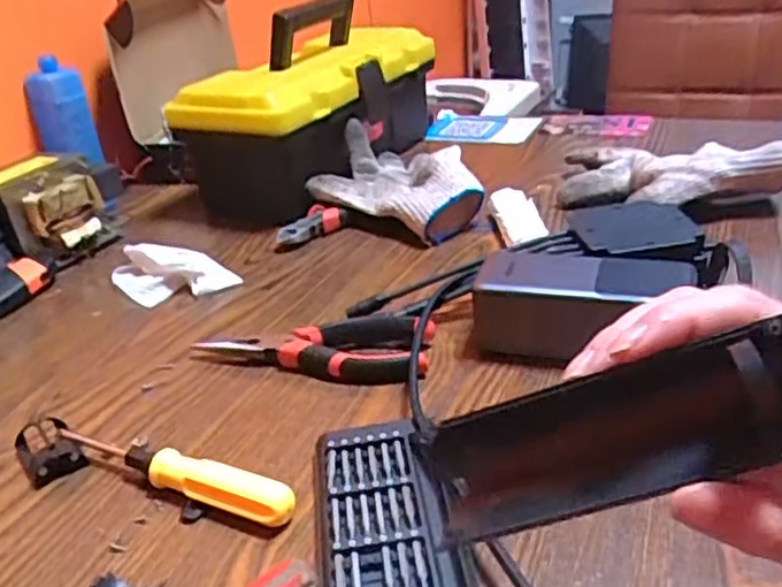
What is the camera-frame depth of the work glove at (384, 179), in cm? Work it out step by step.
Edges: (345, 137), (485, 194)
Physical size across the line of sight ≈ 14.1 cm
Apparent size = √((485 − 345)² + (194 − 137)²) = 151 px
Focal length ≈ 750 px
Distance from the camera = focal length × physical size / apparent size = 750 × 14.1 / 151 = 70.0 cm
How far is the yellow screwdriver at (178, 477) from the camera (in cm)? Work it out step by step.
Edges: (58, 432), (294, 510)
Physical size across the line of sight ≈ 13.1 cm
Apparent size = √((294 − 58)² + (510 − 432)²) = 249 px
Distance from the camera = focal length × physical size / apparent size = 750 × 13.1 / 249 = 39.5 cm
